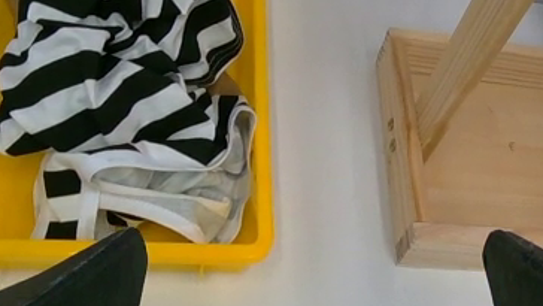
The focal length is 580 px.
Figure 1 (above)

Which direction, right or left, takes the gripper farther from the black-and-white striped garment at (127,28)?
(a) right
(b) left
a
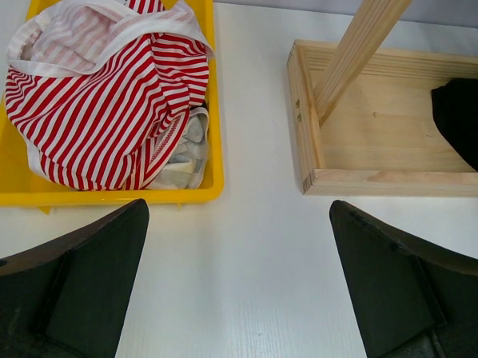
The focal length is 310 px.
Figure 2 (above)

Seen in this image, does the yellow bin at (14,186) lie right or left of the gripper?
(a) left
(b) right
a
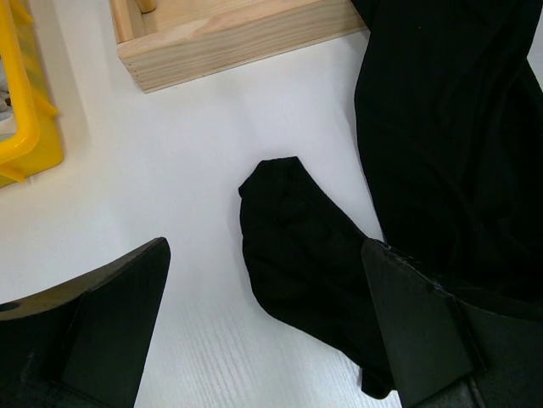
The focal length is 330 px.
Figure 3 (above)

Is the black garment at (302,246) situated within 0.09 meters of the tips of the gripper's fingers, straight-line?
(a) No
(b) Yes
a
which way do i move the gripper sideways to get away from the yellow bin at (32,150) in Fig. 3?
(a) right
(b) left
a
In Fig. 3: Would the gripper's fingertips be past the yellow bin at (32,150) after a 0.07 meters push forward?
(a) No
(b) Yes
a
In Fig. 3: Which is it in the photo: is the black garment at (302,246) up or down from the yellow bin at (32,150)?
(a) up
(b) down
b
